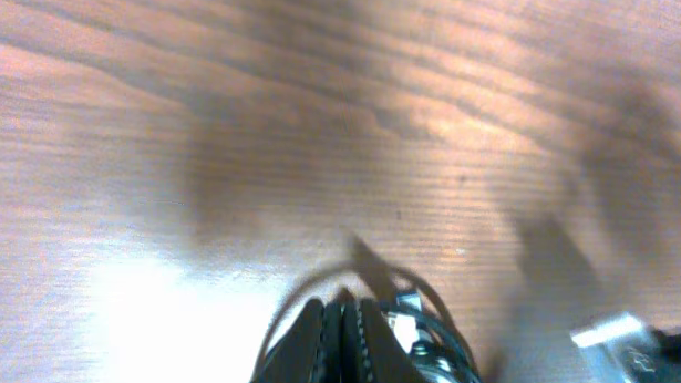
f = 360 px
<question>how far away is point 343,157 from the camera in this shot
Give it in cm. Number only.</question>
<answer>16.1</answer>
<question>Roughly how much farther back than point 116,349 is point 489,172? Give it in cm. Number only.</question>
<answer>4.7</answer>
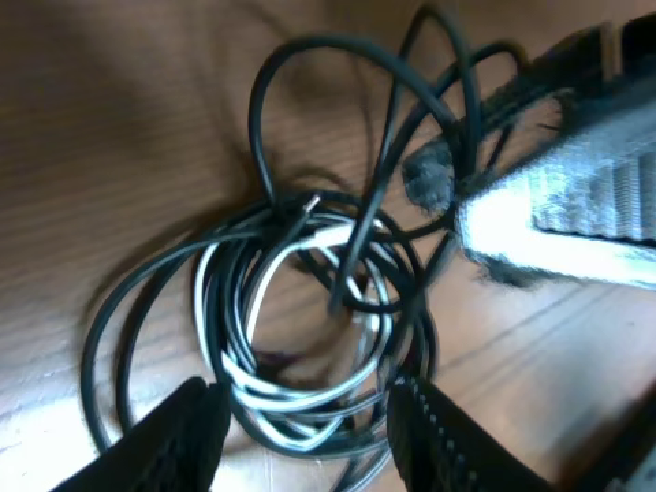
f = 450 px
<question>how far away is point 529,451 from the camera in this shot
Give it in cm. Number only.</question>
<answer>30.7</answer>
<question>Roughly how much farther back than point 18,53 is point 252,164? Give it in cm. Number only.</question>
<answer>4.8</answer>
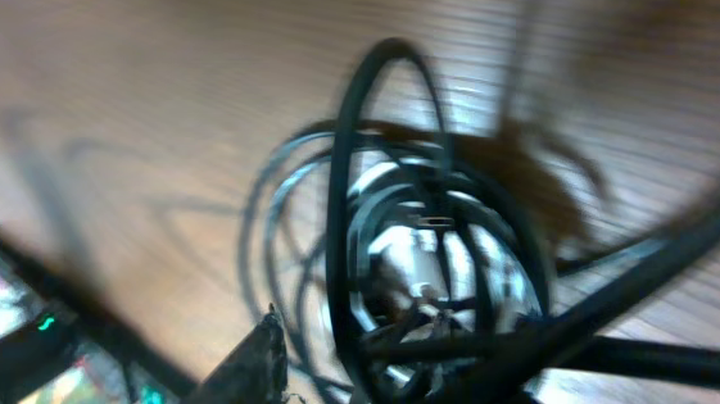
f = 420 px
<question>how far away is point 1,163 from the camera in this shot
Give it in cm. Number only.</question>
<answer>37.1</answer>
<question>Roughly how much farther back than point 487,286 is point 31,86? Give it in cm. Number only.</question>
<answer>13.9</answer>
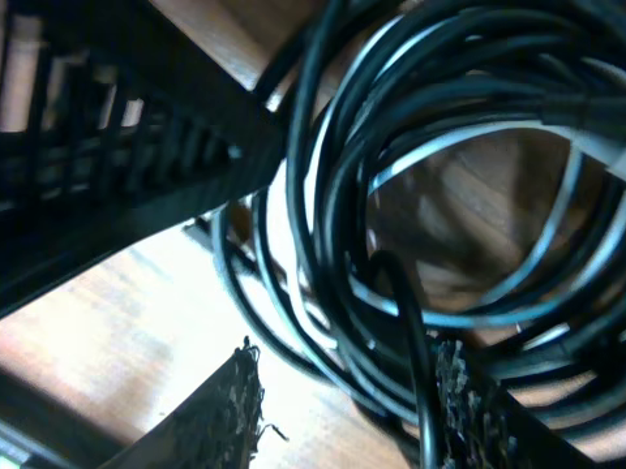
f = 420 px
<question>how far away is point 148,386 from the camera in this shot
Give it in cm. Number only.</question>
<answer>20.6</answer>
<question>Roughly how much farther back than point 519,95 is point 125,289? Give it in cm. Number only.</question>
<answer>8.1</answer>
